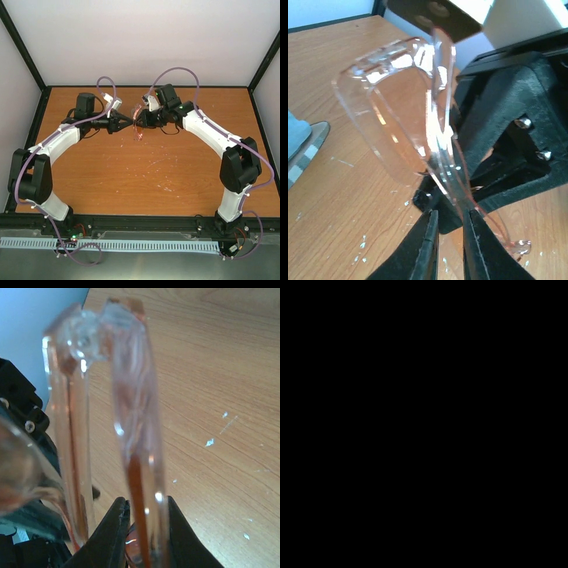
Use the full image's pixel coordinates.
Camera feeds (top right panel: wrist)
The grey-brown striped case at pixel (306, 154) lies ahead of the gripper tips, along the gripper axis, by 15.5 centimeters.
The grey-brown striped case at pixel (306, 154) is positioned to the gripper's left.
